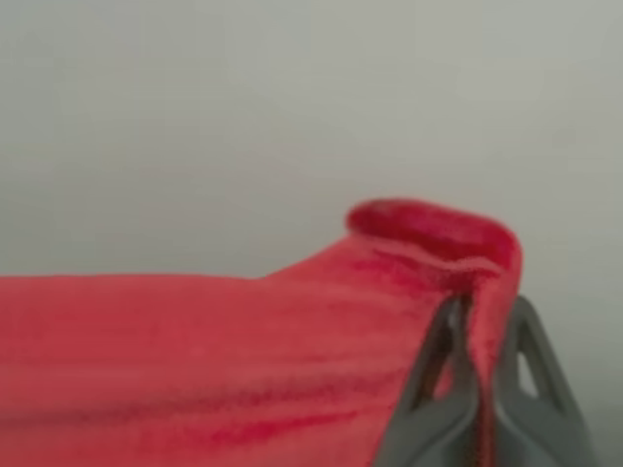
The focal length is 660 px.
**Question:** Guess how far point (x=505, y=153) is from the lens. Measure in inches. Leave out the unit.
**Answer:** 11

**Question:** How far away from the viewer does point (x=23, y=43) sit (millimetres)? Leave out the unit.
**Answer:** 320

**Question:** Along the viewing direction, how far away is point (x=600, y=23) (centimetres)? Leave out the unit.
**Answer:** 23

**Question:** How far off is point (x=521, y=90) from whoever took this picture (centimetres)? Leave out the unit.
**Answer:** 26

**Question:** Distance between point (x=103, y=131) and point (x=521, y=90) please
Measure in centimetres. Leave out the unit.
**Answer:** 20

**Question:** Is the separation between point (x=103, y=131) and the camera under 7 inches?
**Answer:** no

